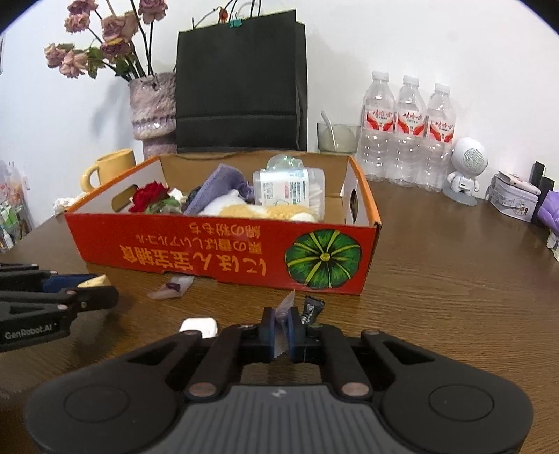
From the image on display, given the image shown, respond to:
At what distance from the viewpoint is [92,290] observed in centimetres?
15.6

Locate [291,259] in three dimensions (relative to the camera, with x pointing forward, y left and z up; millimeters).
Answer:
(203, -9, -6)

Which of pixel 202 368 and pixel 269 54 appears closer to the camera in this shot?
pixel 202 368

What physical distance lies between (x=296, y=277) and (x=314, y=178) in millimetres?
134

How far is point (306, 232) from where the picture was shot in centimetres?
18.7

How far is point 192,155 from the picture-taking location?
39.3 cm

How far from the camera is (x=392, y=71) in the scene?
1.272 ft

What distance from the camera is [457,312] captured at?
0.640 ft

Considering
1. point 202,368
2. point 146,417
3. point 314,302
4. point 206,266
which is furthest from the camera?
point 206,266

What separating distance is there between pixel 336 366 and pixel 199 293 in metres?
0.178

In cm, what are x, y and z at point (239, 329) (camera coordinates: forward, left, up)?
(9.5, 1.6, -3.0)

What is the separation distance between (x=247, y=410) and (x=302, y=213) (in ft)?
0.649

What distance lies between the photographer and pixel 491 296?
207 millimetres

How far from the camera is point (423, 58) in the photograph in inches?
13.72

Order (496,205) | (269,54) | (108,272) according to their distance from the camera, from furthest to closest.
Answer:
(496,205)
(269,54)
(108,272)

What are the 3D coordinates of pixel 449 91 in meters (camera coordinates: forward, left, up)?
(0.345, -0.323, 0.305)

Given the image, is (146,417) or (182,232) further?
(182,232)

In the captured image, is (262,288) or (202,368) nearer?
(202,368)

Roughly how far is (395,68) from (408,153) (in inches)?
7.10

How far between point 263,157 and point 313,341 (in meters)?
0.337

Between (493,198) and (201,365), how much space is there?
24.90 inches

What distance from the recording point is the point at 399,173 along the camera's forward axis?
1.533 feet

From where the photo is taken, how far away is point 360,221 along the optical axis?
9.26 inches
